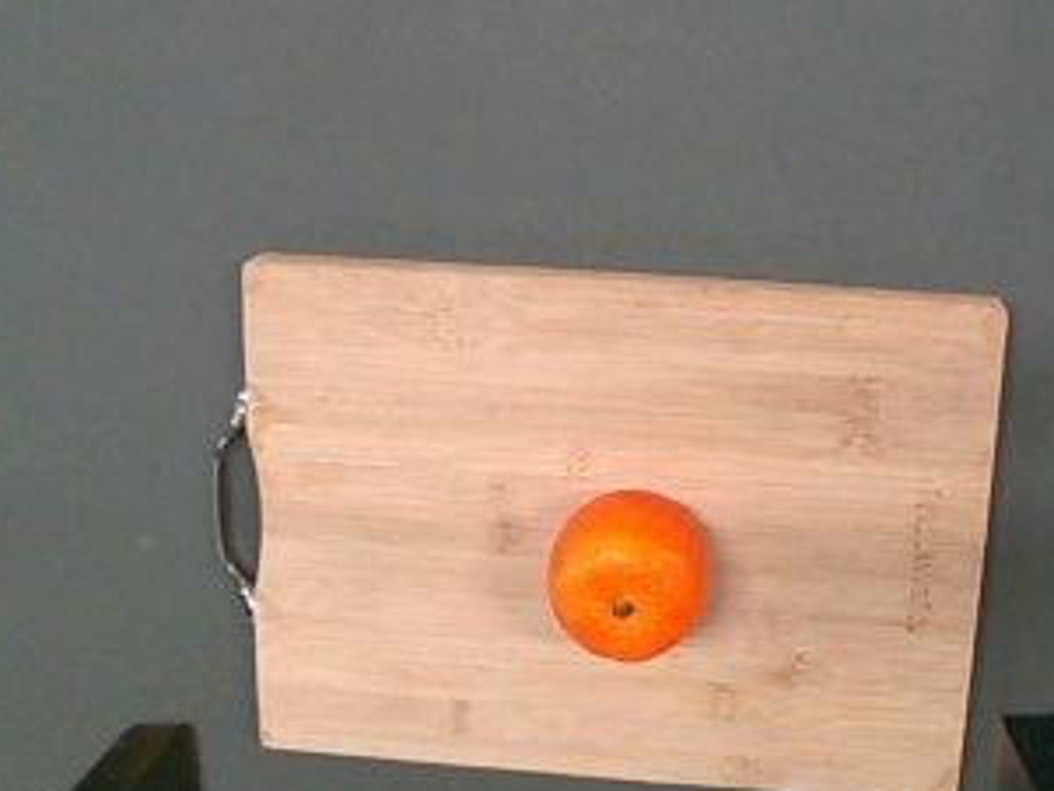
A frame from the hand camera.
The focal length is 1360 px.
In this image, the depth of the wooden cutting board at (442, 404) is roughly 23 in.
In this image, the depth of the orange at (628, 561) is roughly 22 in.
In reality, the orange at (628, 561) is 3 in wide.
The width across the wooden cutting board at (442, 404) works out to 13 in.
